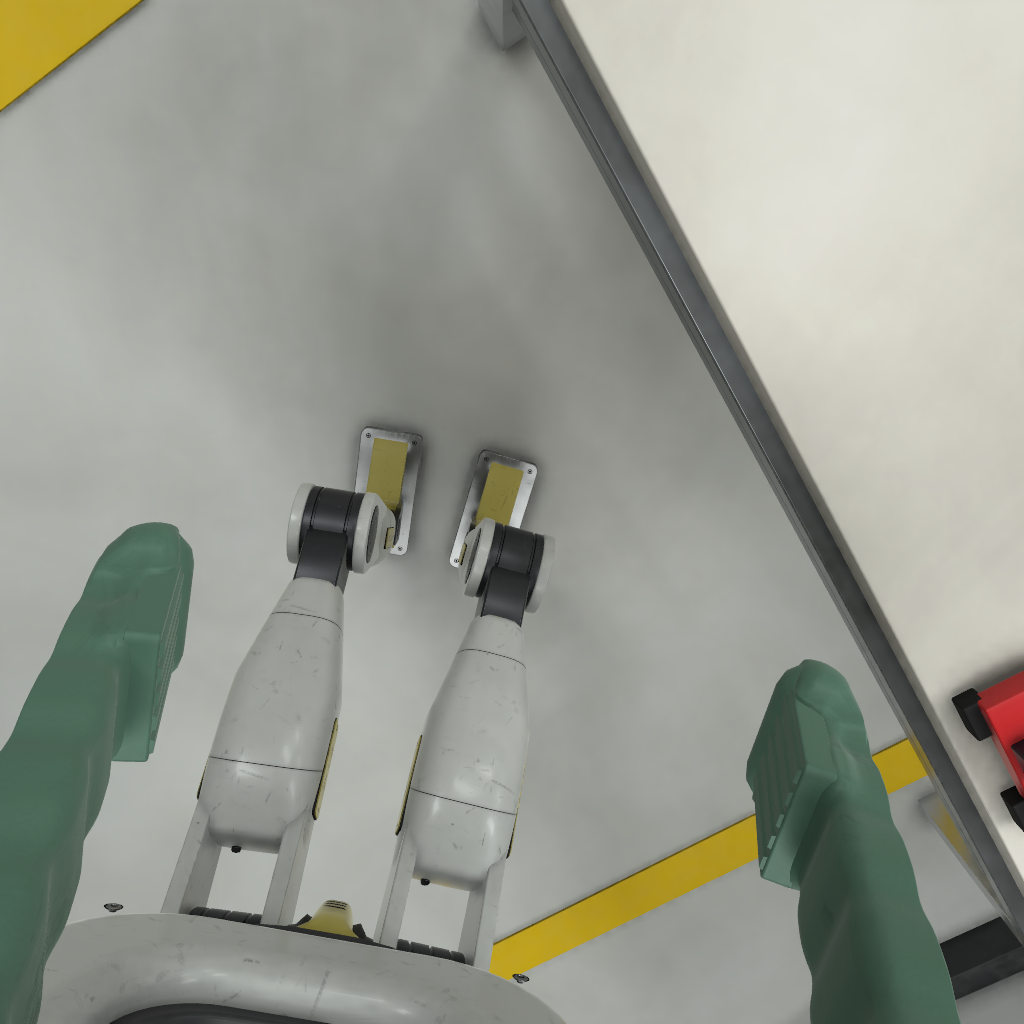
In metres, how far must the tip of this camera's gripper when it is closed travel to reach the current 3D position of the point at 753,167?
0.415

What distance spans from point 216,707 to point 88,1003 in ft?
3.898

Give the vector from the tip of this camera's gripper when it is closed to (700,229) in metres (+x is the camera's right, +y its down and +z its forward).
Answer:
(0.122, -0.206, 0.314)

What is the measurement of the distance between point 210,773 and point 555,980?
4.560 ft

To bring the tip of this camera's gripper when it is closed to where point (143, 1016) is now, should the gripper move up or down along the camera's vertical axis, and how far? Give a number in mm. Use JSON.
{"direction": "down", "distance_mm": 259}

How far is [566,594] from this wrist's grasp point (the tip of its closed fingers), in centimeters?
132.0

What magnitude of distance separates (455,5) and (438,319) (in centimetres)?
46.1

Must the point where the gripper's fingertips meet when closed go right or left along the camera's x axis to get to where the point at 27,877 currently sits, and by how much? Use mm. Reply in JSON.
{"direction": "left", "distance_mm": 45}

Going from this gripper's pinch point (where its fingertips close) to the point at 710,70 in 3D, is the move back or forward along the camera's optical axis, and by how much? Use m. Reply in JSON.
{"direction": "forward", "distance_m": 0.288}

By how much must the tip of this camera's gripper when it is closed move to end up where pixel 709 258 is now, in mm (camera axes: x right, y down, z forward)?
(129, -189, 319)

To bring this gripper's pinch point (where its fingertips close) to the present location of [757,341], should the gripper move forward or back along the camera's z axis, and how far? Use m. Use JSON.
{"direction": "forward", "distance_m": 0.335}

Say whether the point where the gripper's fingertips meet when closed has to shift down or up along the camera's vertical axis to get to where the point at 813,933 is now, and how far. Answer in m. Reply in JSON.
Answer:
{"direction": "down", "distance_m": 0.033}

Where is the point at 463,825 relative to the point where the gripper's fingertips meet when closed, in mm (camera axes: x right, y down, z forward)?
(-37, 247, 532)

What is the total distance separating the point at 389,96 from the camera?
1228mm

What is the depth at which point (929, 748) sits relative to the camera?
0.642 metres

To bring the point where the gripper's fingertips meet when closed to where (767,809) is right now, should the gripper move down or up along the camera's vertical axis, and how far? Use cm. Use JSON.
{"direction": "down", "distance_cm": 2.5}

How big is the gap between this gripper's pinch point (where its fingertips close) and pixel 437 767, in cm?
59.0

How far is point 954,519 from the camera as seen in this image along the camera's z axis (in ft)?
1.791

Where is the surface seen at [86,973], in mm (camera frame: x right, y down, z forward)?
(-235, 255, 438)

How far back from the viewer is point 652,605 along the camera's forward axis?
1.492m
